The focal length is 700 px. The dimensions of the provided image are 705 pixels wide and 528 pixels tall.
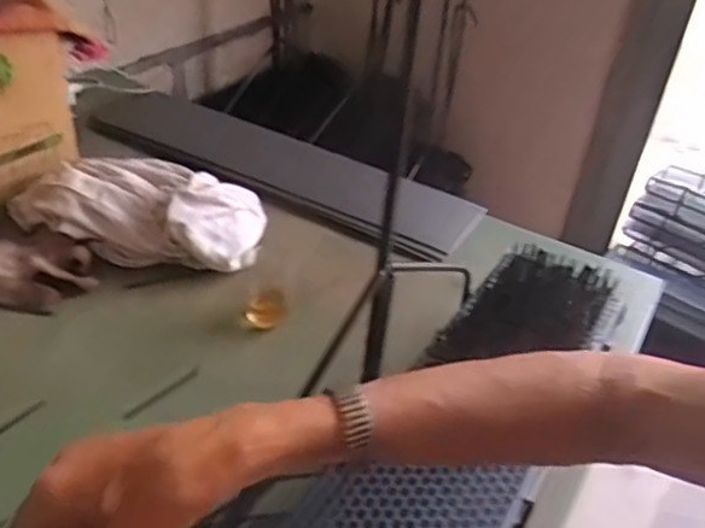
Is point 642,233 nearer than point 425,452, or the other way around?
point 425,452

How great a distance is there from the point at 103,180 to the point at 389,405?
627 mm

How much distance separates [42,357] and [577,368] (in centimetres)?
56.0

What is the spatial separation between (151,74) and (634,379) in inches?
51.21

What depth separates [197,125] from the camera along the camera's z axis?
45.97 inches

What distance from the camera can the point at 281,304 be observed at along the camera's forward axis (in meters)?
0.810

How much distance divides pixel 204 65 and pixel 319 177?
22.26 inches

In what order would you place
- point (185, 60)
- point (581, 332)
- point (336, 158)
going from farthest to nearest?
1. point (185, 60)
2. point (336, 158)
3. point (581, 332)

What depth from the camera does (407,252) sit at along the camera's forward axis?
3.064 feet

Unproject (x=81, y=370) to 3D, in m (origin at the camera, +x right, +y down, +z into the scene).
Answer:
(-0.279, 0.110, 0.742)

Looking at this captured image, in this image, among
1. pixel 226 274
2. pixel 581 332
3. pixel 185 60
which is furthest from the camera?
pixel 185 60

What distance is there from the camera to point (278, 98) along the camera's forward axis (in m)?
1.573

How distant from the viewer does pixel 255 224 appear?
90.2cm

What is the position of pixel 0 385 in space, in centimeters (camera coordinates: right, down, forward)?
(-35.2, 12.2, 72.7)

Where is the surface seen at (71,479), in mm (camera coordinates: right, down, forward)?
(-134, 103, 345)

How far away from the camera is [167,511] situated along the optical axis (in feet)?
1.138

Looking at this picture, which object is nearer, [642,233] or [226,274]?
[226,274]

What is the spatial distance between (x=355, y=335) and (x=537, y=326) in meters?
0.235

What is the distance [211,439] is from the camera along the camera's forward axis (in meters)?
0.352

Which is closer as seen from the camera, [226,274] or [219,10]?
[226,274]

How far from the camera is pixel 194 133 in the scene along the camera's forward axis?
3.858ft

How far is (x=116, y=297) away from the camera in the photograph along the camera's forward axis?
81.7 centimetres

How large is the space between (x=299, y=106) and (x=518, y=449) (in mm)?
1284
